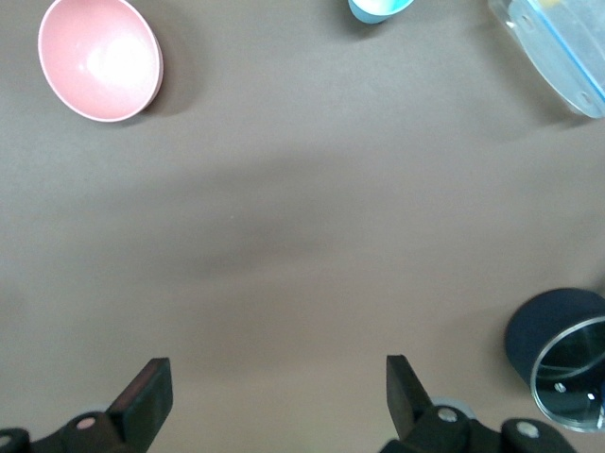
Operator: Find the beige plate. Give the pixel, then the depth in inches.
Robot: Beige plate not found
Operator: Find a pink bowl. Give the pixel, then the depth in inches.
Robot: x=99, y=58, 17.3 inches
